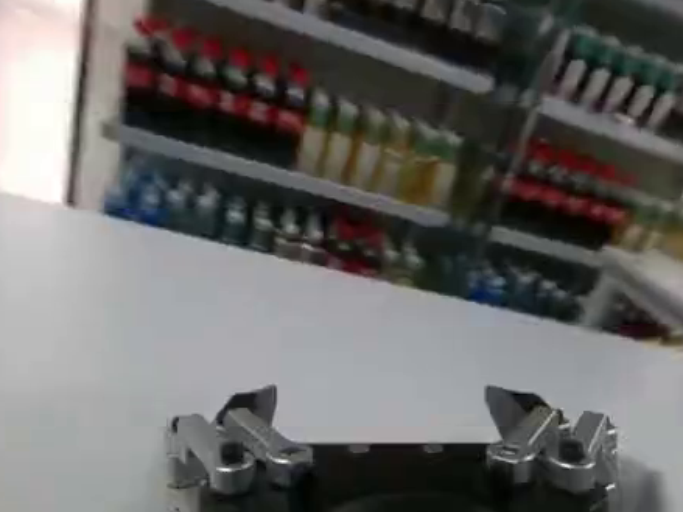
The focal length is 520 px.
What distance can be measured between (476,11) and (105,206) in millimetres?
1030

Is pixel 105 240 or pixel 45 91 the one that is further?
pixel 45 91

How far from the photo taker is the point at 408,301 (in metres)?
0.587

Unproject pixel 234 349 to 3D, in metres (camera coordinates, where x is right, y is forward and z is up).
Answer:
(-0.083, 0.401, -0.073)

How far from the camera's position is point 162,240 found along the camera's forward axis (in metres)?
0.544

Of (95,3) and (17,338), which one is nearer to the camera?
(17,338)

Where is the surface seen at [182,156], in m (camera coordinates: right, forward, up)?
(-0.379, 1.248, 0.238)

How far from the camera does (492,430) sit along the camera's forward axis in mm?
400

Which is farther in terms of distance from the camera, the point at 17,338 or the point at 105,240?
the point at 105,240

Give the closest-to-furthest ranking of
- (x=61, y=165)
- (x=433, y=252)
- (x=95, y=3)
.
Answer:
(x=95, y=3)
(x=433, y=252)
(x=61, y=165)

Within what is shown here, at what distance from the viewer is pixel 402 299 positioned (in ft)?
1.927

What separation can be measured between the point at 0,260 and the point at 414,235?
4.086 ft

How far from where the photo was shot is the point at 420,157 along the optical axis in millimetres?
1344

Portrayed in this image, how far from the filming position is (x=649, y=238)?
1499mm

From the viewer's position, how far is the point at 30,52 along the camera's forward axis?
1.711 m

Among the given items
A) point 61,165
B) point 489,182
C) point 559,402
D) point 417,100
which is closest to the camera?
point 559,402

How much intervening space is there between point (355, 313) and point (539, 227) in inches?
43.81

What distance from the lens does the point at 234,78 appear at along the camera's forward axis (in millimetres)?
1224

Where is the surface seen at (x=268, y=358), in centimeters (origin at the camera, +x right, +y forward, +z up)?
(-5.7, 40.3, -8.1)

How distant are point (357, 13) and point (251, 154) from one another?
42.5cm

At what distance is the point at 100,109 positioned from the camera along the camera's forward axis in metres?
1.198

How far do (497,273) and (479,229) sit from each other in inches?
12.46

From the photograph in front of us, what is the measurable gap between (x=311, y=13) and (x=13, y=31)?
1103 millimetres
